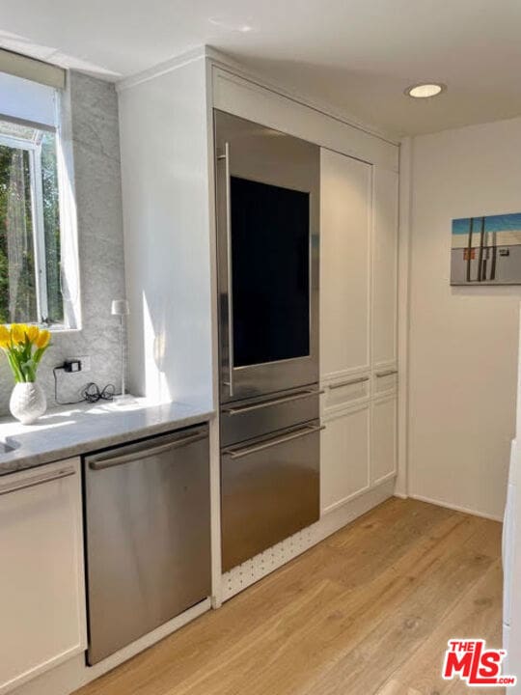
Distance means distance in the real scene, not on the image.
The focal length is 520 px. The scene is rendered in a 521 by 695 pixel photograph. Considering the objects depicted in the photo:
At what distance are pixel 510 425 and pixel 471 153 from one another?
1691 mm

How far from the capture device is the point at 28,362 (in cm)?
218

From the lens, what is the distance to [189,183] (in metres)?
2.31

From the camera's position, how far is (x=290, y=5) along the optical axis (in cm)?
186

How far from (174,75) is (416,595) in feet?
8.73

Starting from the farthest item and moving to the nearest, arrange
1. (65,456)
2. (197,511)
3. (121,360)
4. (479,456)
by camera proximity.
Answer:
(479,456) > (121,360) > (197,511) > (65,456)

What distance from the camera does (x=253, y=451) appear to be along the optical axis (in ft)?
8.16

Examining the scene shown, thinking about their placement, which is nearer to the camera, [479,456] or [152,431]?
[152,431]

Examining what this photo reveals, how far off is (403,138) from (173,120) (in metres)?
1.79

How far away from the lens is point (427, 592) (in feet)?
8.30

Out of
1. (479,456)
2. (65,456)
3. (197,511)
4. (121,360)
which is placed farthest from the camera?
(479,456)

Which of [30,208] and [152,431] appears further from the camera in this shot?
[30,208]

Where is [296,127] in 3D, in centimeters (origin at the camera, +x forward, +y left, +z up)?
(265, -18, 112)

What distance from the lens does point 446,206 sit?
335cm

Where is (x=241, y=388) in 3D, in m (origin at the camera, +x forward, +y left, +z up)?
(2.44, 0.09, -0.19)

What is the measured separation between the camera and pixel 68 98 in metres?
2.47

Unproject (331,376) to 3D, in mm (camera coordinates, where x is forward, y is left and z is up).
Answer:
(2996, -407, -169)

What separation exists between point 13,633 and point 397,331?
2.77 meters

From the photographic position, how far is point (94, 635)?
194cm

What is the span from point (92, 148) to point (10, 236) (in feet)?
1.93

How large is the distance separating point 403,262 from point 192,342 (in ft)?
5.94

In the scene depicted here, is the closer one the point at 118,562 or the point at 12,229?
the point at 118,562

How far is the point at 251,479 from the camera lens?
2.53 meters
